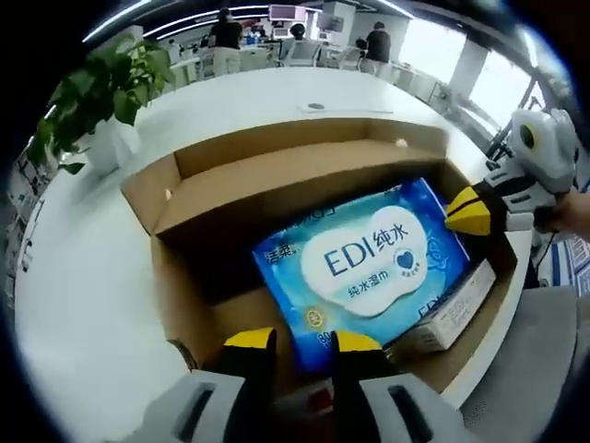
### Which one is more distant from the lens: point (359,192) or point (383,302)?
point (359,192)

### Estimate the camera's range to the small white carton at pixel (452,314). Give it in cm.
about 11 centimetres

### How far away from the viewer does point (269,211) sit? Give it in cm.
about 13 centimetres

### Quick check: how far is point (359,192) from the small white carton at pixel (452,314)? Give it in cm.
about 12 centimetres

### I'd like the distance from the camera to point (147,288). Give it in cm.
about 16 centimetres

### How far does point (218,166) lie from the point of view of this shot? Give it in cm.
about 21 centimetres

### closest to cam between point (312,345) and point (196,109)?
point (312,345)

